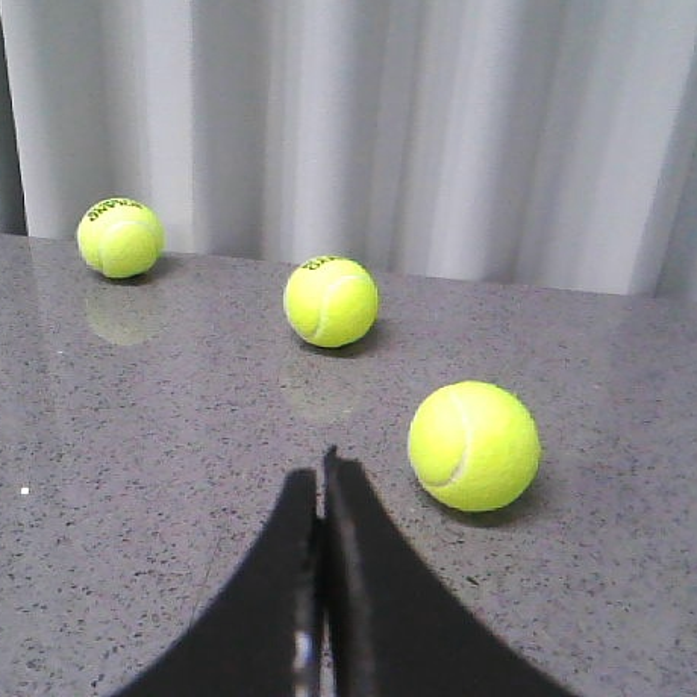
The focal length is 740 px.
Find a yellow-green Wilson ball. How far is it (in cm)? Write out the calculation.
Position in the image: (473, 438)
Edge pixels: (458, 384), (489, 509)
Apparent size = √((489 − 458)² + (509 − 384)²) = 129 px
Actual size ≈ 6.4 cm
Distance from the camera = focal length × actual size ÷ apparent size = 740 × 6.4 ÷ 129 = 36.7 cm
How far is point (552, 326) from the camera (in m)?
0.599
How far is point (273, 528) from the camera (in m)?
0.093
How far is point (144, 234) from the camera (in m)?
0.614
